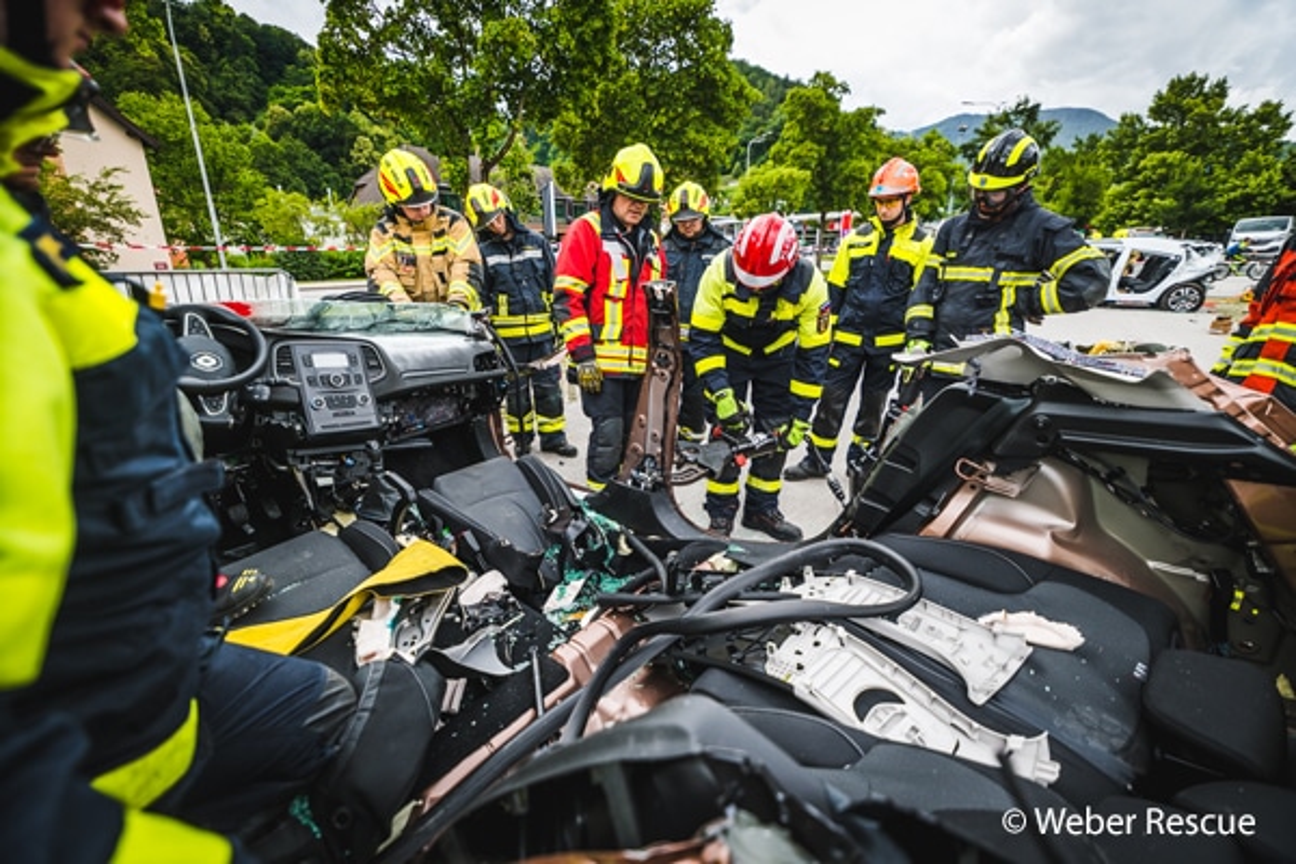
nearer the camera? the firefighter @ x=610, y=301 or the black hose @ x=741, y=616 I'd say the black hose.
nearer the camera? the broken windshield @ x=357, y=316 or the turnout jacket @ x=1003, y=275 I'd say the broken windshield.
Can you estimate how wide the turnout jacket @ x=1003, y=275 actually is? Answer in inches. My estimate is 23.6 inches.
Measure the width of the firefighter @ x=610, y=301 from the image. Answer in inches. roughly 17.5 inches
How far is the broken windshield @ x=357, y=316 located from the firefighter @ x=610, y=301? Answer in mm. I'd say 1206 millimetres.
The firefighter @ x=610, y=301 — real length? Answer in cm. My estimate is 165.3 centimetres.
